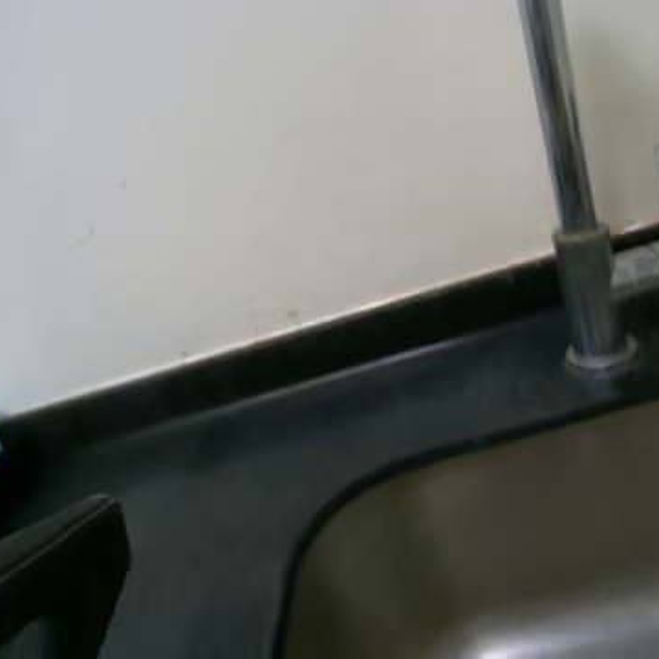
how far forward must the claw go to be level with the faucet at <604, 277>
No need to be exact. Something like 29 centimetres.
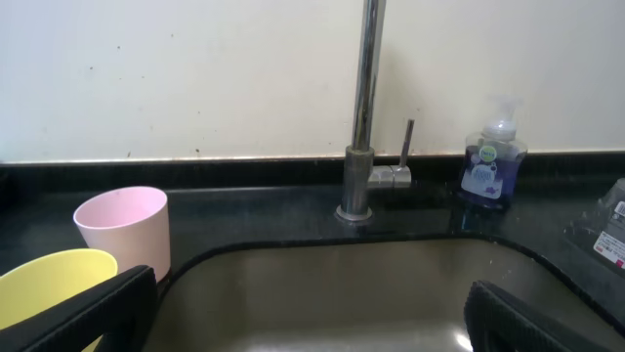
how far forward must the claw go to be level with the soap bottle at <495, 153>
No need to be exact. Something like 35 centimetres.
